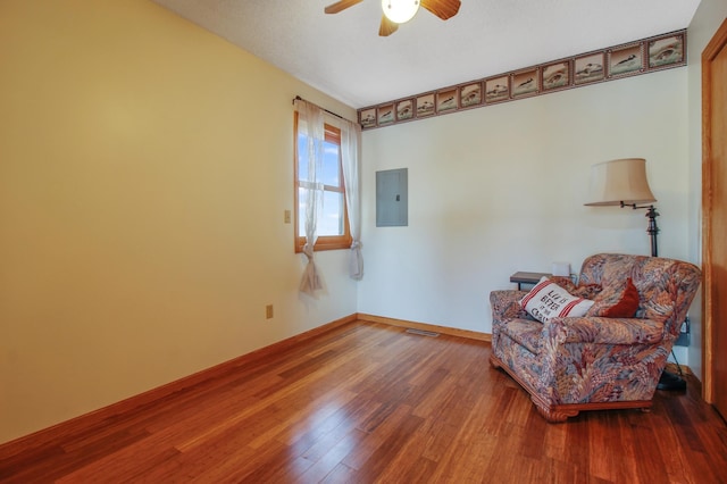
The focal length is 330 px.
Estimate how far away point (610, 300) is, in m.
1.918
